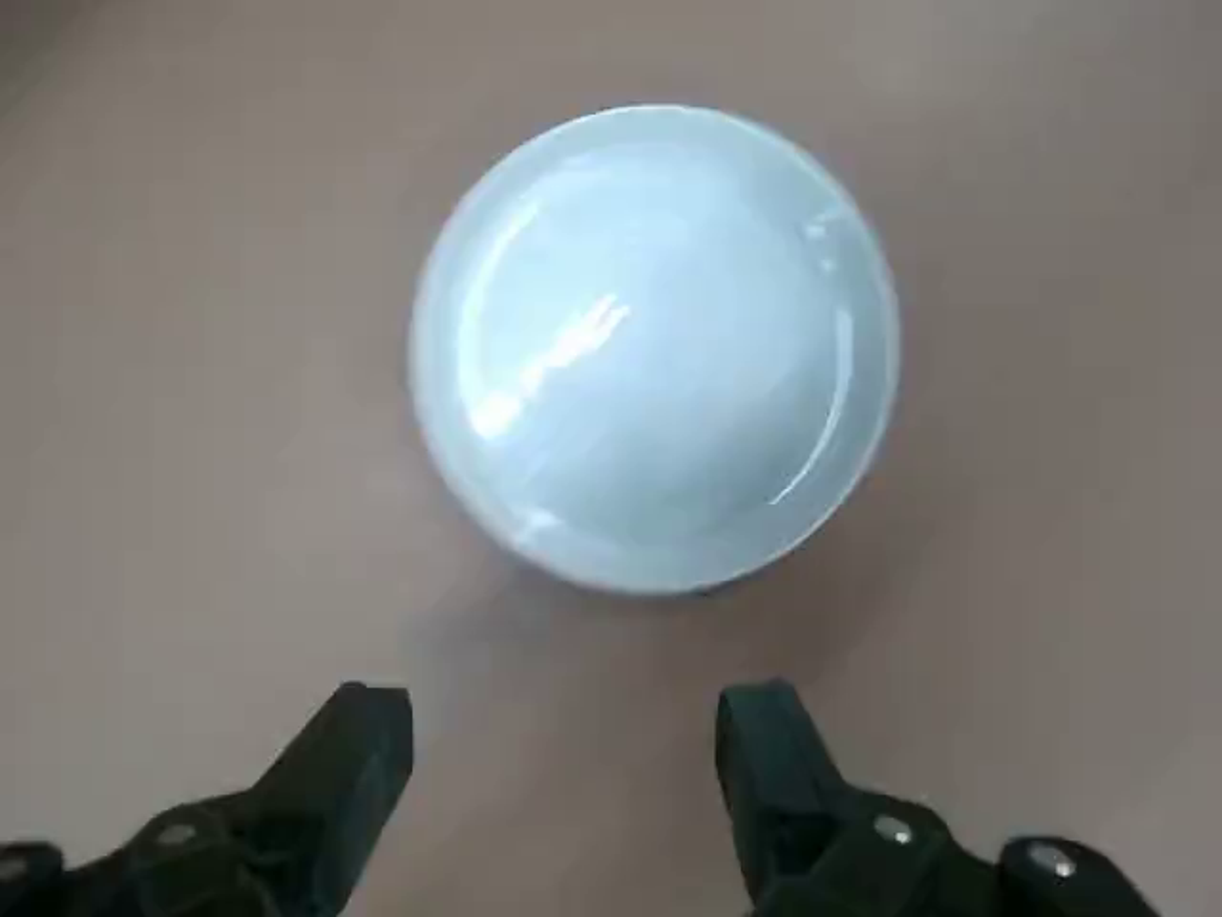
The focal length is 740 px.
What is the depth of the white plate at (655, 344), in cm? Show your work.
True size ≈ 19.2 cm
Opposite edges: (409, 348), (898, 348)
Apparent size = 898 - 409 = 489 px
Depth = focal length * true size / apparent size = 740 * 19.2 / 489 = 29.1 cm
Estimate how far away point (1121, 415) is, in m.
0.308
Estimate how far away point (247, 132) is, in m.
0.291
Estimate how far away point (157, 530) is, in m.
0.306
